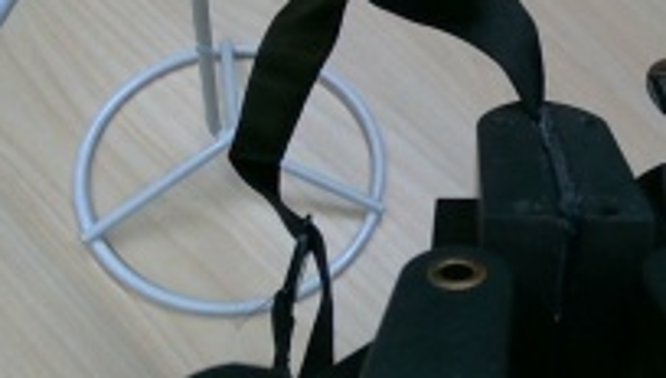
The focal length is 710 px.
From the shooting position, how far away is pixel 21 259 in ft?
1.068

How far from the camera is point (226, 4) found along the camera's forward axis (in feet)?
1.281

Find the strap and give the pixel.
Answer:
(298, 43)

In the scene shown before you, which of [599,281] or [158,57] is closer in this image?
[599,281]

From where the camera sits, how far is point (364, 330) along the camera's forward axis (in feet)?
1.045

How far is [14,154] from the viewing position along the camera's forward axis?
1.134 feet

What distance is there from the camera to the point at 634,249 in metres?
0.076

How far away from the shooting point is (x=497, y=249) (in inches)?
3.19

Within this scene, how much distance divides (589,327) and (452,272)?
0.019 m

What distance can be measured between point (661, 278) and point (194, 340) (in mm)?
266

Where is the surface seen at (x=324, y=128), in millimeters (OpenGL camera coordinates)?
(-3, 30, -361)

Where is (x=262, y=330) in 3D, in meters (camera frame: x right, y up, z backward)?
(-0.027, -0.059, -0.317)

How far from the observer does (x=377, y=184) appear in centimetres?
34.4

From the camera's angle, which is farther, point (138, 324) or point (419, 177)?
point (419, 177)

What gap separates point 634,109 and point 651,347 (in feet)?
1.135

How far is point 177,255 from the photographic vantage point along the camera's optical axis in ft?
1.079

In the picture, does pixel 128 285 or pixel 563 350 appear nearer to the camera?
pixel 563 350

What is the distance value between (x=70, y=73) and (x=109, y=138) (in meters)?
0.042
